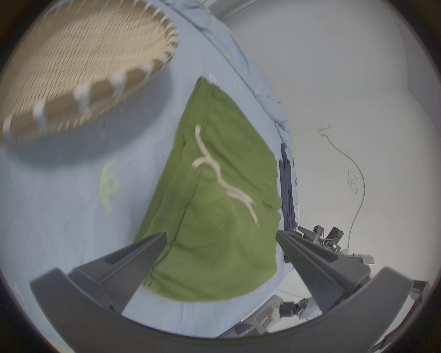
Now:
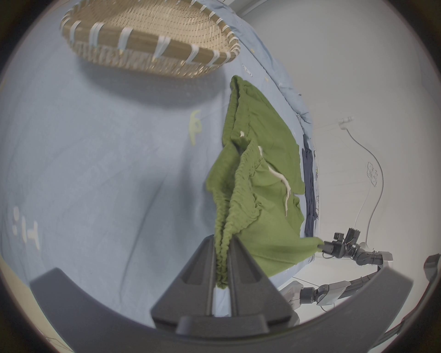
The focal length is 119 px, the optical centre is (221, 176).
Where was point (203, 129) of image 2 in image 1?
[122, 185]
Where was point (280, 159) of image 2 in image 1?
[246, 191]
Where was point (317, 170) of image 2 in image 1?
[296, 178]
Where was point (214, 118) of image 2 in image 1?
[140, 163]
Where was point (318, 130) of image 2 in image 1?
[297, 137]
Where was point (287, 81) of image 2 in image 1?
[265, 88]
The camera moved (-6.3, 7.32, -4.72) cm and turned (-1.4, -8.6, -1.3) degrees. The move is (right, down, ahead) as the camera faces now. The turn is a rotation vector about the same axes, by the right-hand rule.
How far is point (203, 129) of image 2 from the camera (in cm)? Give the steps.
Match in image 1: (122, 185)
Lens distortion: too large to triangulate
Depth by eye ~ 16.6 cm
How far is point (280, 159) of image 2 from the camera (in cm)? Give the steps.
Match in image 1: (246, 191)
Lens distortion: too large to triangulate
Depth by eye ~ 28.9 cm
